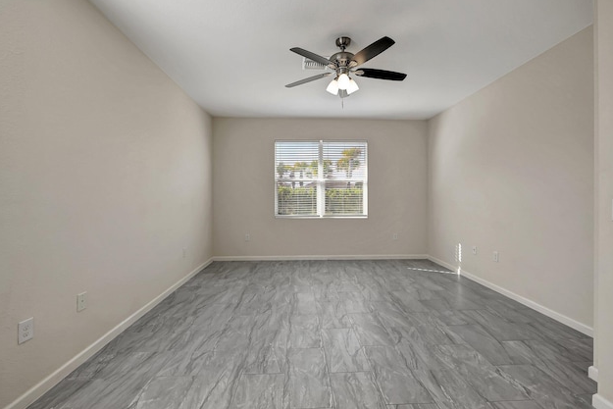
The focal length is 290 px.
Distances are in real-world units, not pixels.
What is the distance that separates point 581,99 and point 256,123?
4.42 meters

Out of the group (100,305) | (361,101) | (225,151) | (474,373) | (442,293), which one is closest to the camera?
(474,373)

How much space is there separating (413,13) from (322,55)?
991 mm

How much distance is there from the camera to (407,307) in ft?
10.1

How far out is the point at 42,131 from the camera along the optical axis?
1753 mm

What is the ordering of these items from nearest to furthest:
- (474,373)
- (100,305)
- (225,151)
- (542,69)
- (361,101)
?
(474,373) → (100,305) → (542,69) → (361,101) → (225,151)

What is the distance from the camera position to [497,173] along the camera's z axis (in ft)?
11.8

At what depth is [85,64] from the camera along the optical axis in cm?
213

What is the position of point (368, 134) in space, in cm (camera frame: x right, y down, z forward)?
(117, -131, 551)

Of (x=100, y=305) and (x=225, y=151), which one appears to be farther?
(x=225, y=151)

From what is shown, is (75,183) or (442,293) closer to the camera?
(75,183)

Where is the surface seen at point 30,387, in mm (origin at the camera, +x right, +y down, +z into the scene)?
(-1545, 1029, 1649)

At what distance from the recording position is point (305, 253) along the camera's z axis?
5461mm

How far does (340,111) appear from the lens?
496cm

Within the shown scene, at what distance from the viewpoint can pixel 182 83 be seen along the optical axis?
3763 mm

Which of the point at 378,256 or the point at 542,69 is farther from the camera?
the point at 378,256

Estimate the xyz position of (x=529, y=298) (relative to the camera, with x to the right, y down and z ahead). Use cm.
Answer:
(236, 100, 309)

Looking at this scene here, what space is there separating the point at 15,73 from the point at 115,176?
99 cm

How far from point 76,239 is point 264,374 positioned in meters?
1.57

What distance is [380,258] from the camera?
215 inches

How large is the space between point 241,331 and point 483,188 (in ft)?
11.4

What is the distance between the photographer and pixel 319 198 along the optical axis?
553 cm

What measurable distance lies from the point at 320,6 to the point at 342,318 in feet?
8.81
